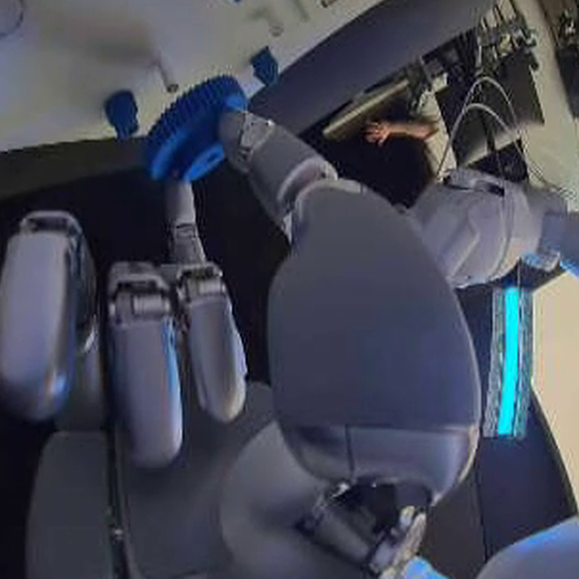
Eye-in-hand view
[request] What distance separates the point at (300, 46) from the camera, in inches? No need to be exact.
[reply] 8 in
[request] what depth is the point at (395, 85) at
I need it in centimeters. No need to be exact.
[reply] 117 cm
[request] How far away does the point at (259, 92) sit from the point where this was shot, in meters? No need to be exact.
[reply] 0.25 m
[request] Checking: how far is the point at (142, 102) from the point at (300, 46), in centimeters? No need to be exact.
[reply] 15 cm
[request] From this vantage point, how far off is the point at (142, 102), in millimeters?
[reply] 144 mm
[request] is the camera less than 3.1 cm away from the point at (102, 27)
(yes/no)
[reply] no
